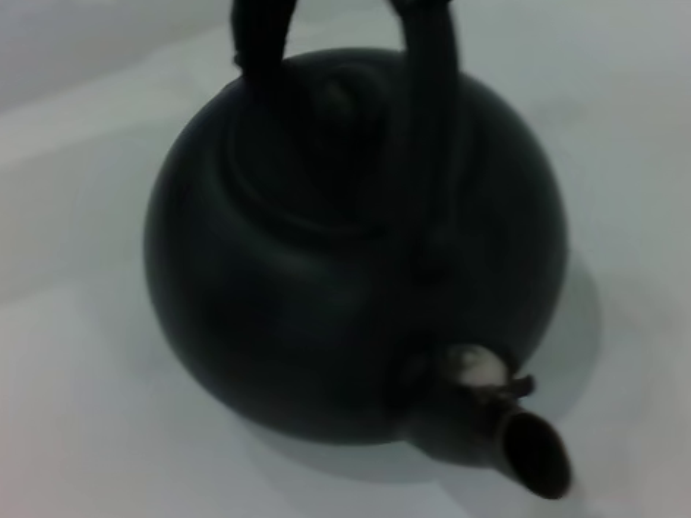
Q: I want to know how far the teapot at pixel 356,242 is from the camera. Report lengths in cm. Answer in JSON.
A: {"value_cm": 21.8}
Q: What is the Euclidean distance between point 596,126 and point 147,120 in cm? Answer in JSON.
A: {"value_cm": 17.9}
